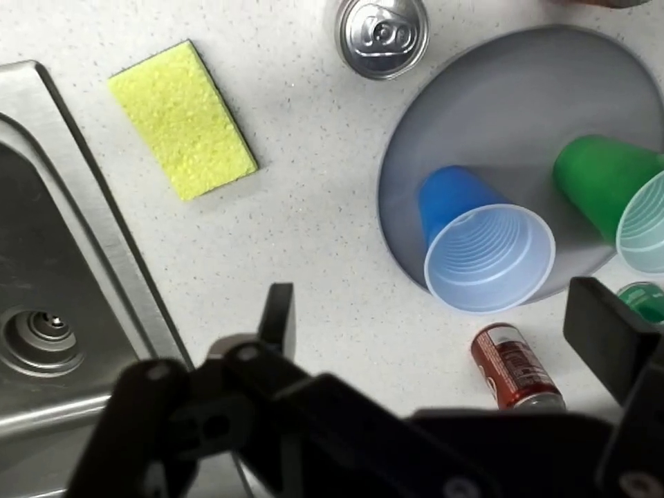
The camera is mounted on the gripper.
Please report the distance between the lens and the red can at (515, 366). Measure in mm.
495 millimetres from the camera.

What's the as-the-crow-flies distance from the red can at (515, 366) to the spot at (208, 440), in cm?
43.7 centimetres or so.

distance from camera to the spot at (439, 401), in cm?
Maybe 58.9 centimetres.

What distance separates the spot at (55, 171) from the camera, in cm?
About 42.6 centimetres from the camera.

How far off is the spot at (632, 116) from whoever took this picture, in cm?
Estimated at 43.8 centimetres.

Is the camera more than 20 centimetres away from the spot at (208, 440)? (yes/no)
No

